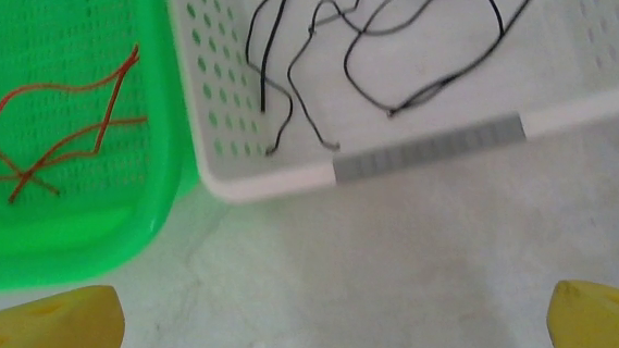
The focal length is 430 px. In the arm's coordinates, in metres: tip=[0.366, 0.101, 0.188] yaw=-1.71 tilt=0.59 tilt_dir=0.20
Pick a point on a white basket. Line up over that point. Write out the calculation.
White basket: pixel (589, 56)
Where the gripper would land: (394, 228)
Gap right in the image ≈ 0.106 m
Gap up in the image ≈ 0.094 m
Image right, in the arm's axes = (cos(yaw), sin(yaw)) = (cos(-1.71), sin(-1.71)) = (-0.139, -0.990)
Image up, in the arm's axes = (-sin(yaw), cos(yaw)) = (0.990, -0.139)
Move = gap right × image right + gap up × image up = 0.106 × (-0.139, -0.990) + 0.094 × (0.990, -0.139) = (0.078, -0.118) m
Goal = tip + move = (0.366, 0.101) + (0.078, -0.118) = (0.444, -0.017) m
Length of the move = √(0.078² + (-0.118)²) = 0.141 m
Lined up before the move (within 0.02 m)? 0.141 ≥ 0.02, so no
